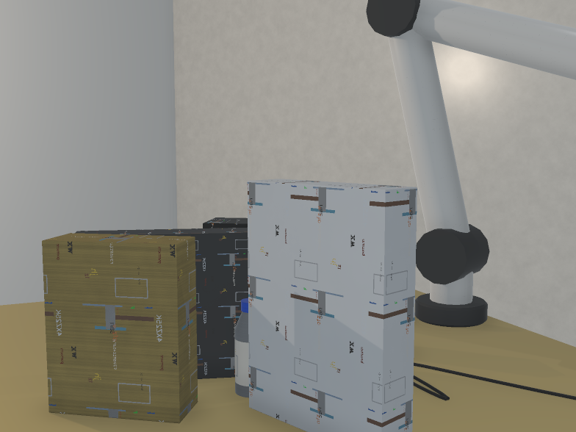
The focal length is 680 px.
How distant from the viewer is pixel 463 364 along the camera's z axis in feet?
3.330

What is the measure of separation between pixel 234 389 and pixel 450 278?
479mm

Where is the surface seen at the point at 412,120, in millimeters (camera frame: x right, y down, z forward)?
(227, -175, 1242)

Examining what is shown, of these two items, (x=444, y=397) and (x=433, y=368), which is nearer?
(x=444, y=397)

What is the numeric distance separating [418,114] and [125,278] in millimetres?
662

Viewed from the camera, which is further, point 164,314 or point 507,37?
point 507,37

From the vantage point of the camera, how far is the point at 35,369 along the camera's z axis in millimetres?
990

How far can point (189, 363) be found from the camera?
2.737ft

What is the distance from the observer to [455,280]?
1.201 m

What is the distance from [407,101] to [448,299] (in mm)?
367

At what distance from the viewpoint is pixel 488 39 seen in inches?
44.77

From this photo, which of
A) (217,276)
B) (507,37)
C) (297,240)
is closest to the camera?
(297,240)

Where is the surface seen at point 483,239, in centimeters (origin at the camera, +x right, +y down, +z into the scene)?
(36.2, 4.4, 126.1)

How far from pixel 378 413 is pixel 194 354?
259 mm

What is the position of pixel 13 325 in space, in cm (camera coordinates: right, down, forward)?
(-49.4, 19.7, 122.8)

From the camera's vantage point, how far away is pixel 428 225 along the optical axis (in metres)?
1.247

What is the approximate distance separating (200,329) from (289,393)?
0.650 ft

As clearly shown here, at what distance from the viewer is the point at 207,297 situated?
3.084ft

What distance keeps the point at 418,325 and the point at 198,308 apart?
46.0 cm

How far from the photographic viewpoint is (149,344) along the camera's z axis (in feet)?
2.623

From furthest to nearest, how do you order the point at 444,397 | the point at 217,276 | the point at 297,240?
1. the point at 217,276
2. the point at 444,397
3. the point at 297,240

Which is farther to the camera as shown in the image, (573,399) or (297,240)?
(573,399)

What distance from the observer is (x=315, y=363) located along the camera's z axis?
761 mm
